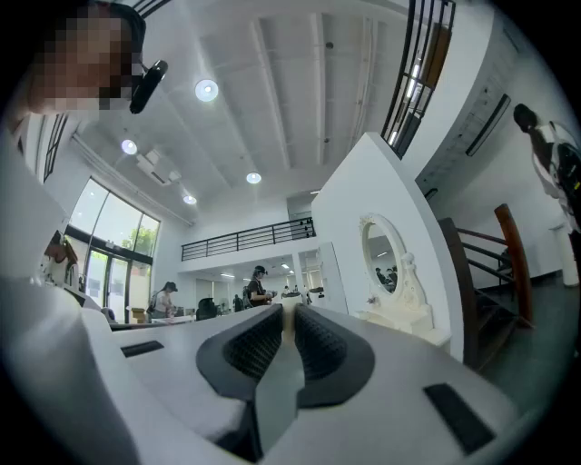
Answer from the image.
Could you check which is nearer to the camera, the spot at (377, 278) or the vanity? Reply in plain English.

The vanity, I think.

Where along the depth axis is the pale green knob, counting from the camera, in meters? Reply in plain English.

I don't see a pale green knob.

distance from the spot at (328, 117) to the spot at (232, 238), in meters? Reply in plain English.

Roughly 6.18 metres in a straight line.

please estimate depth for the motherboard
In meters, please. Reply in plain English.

I can't find the motherboard in this picture.

